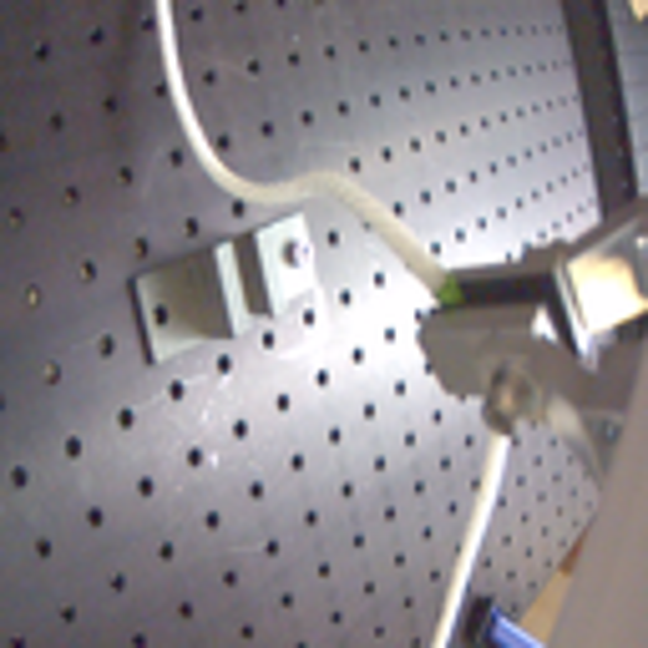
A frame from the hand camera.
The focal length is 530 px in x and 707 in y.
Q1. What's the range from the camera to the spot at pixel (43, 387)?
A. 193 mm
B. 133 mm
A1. A

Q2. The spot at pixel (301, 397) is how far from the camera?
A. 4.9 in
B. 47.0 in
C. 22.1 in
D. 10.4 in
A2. D

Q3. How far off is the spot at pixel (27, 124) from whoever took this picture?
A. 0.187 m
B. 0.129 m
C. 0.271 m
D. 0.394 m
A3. A

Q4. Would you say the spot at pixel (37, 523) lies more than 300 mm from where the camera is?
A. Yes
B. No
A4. B

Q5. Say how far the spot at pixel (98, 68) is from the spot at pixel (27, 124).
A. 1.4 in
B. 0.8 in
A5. A

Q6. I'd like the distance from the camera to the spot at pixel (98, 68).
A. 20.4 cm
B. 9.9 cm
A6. A

